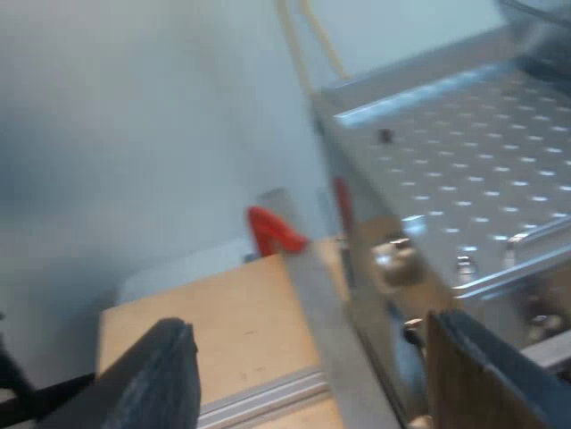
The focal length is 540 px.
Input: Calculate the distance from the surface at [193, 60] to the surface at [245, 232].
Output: roughly 30.3 centimetres
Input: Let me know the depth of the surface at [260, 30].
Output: Maybe 76.8 centimetres.
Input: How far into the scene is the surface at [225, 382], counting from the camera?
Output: Approximately 65.5 centimetres.
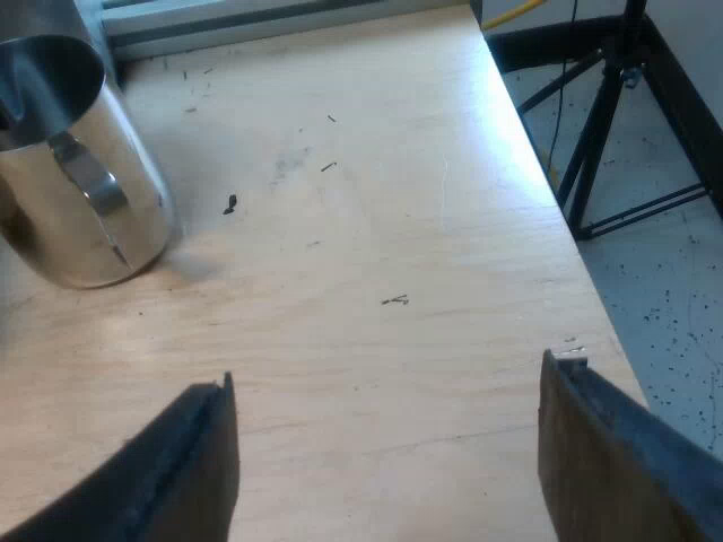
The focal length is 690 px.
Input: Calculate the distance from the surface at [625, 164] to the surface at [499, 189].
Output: roughly 107.8 centimetres
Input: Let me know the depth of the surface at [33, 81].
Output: Maybe 30.9 centimetres.
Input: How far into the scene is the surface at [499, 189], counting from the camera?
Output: Approximately 35.4 centimetres.
